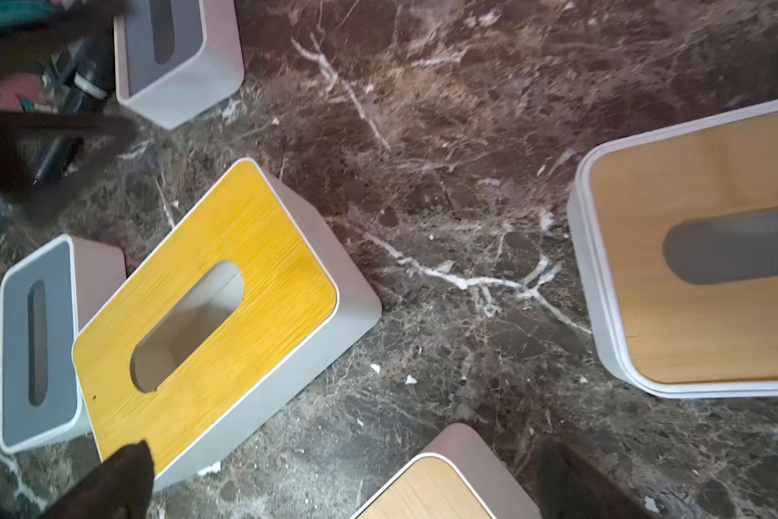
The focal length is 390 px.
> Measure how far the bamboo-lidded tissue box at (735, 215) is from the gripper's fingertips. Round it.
Distance is 9 inches.
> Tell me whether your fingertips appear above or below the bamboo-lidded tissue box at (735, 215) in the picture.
The fingertips appear below the bamboo-lidded tissue box at (735, 215) in the picture.
